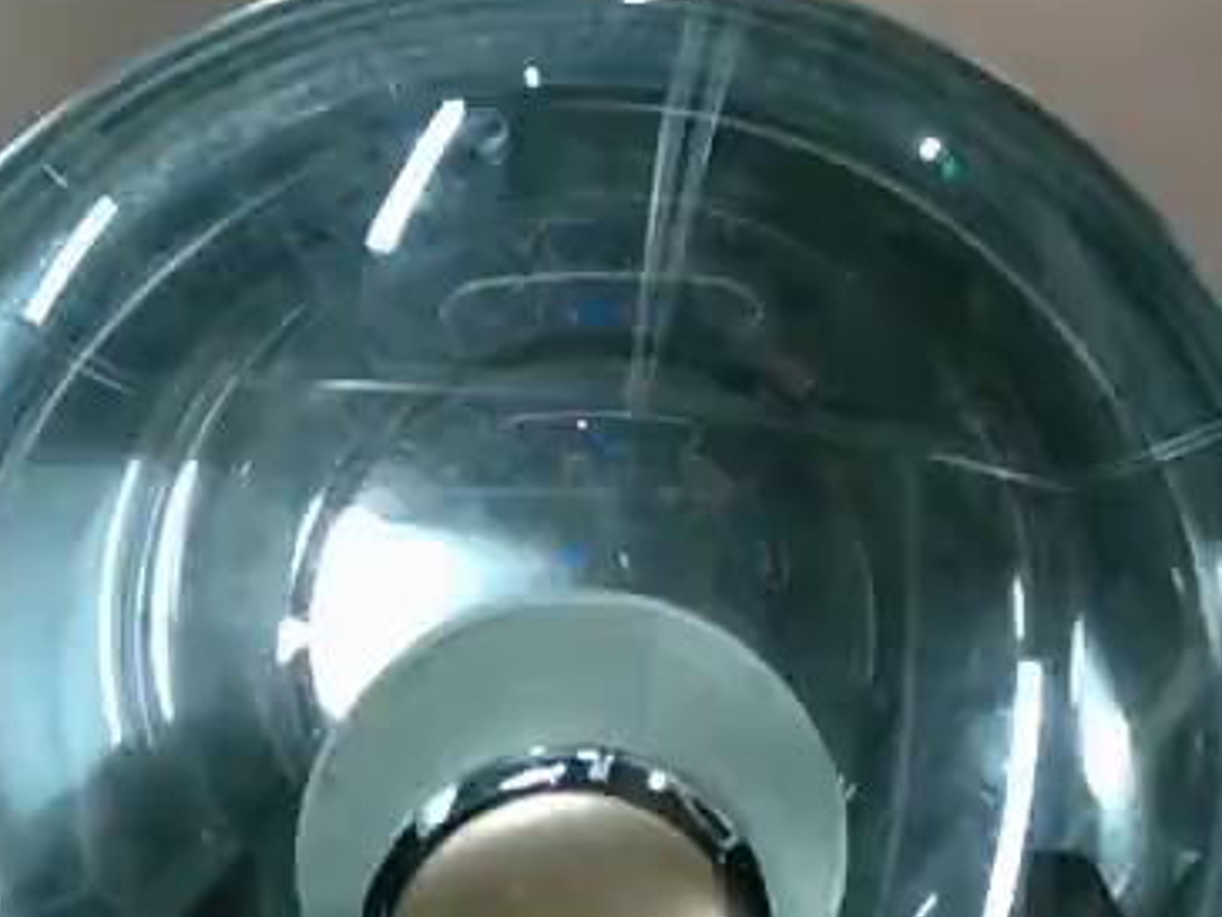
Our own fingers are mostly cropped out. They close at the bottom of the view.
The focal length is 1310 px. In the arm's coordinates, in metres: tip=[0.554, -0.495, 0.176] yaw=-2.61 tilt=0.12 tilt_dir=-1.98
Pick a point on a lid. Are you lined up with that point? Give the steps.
Lid: pixel (522, 424)
Spot straight below the gripper: (648, 874)
Offset right in the picture ≈ -0.018 m
Offset up in the picture ≈ 0.051 m
Picture right, in the arm's axes = (cos(yaw), sin(yaw)) = (cos(-2.61), sin(-2.61)) = (-0.862, -0.507)
Picture up, in the arm's axes = (-sin(yaw), cos(yaw)) = (0.507, -0.862)
Move = offset right × picture right + offset up × picture up = -0.018 × (-0.862, -0.507) + 0.051 × (0.507, -0.862) = (0.041, -0.035) m
New position = tip + move = (0.554, -0.495) + (0.041, -0.035) = (0.595, -0.530) m
Length of the move = √(0.041² + (-0.035)²) = 0.054 m
Lined up (within 0.02 m)? 0.054 ≥ 0.02, so no
